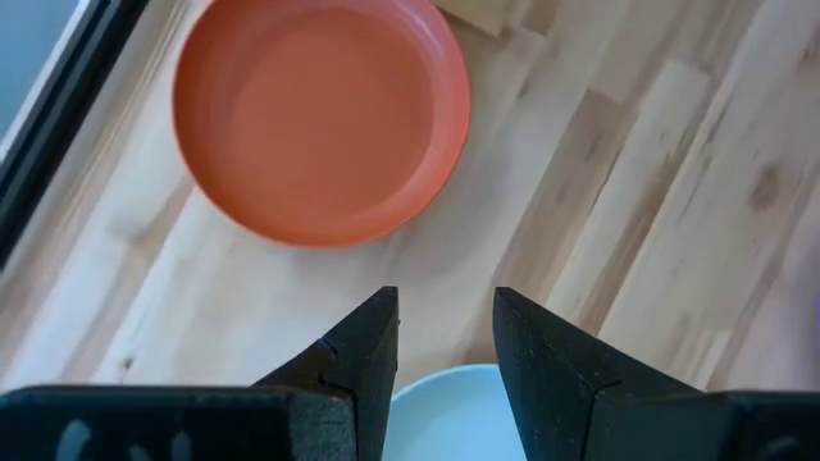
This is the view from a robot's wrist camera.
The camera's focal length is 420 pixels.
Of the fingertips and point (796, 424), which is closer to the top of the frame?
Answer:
the fingertips
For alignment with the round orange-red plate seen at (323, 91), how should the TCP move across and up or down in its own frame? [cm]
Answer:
8 cm left / 5 cm up
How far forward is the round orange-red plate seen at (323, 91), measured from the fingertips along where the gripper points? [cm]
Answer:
22 cm
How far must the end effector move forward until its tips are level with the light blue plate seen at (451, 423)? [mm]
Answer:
137 mm
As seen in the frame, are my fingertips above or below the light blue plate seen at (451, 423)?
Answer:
above
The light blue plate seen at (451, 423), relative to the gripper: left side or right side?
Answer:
right
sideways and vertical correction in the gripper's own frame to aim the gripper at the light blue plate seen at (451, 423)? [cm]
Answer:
2 cm right / 17 cm down
